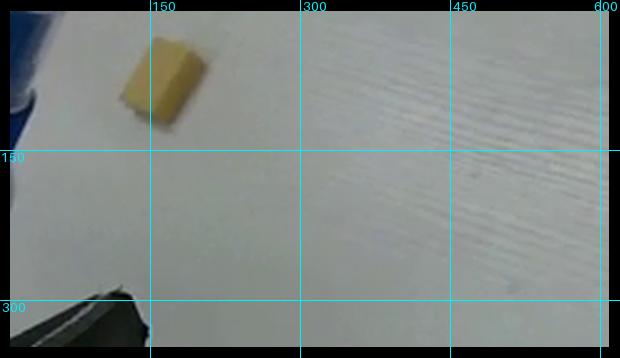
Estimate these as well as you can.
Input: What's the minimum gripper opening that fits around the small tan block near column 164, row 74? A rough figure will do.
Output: 1 in
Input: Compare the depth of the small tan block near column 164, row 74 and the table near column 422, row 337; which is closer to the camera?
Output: the table
